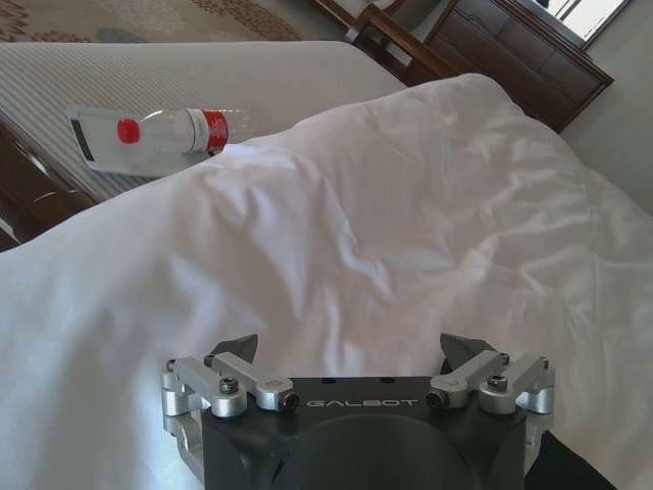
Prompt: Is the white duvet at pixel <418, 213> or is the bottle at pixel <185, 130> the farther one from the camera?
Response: The bottle.

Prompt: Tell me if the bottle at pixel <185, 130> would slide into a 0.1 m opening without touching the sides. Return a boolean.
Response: True

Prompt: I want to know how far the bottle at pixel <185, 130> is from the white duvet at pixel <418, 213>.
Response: Roughly 0.352 m.

